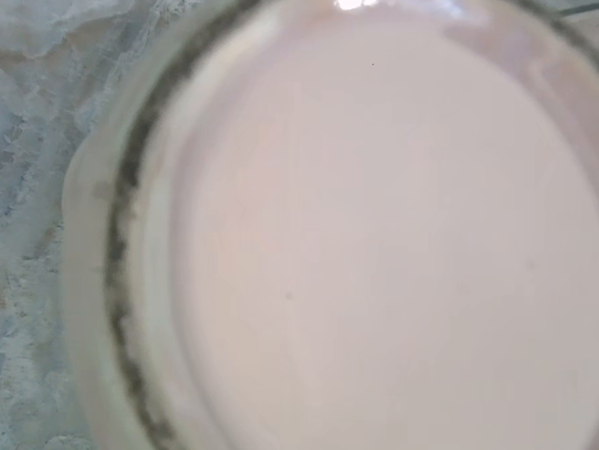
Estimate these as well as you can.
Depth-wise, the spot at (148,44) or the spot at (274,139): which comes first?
the spot at (274,139)
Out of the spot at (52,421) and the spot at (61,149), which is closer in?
the spot at (52,421)
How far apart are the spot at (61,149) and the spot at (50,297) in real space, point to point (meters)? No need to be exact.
0.05 m
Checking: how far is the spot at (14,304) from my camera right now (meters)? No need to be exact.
0.15 m
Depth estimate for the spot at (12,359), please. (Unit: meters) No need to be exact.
0.14 m
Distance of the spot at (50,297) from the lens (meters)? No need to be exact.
0.15 m
